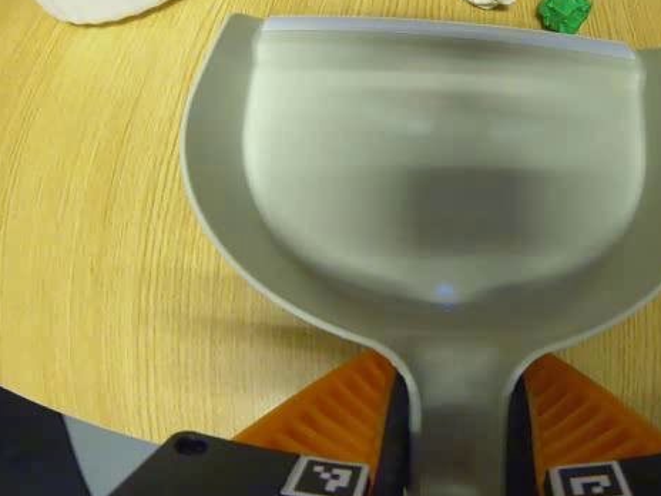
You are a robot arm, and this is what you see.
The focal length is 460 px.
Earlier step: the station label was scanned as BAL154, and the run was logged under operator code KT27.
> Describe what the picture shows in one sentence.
A gripper with orange fingers holds a grey dustpan by its handle over a light wood-grain table, with a small crumpled green item near the top edge.
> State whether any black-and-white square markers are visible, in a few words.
Yes, there are two.
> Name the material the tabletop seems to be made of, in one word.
Wood
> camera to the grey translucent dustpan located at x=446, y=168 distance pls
14.9 centimeters from the camera.
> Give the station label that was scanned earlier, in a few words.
BAL154
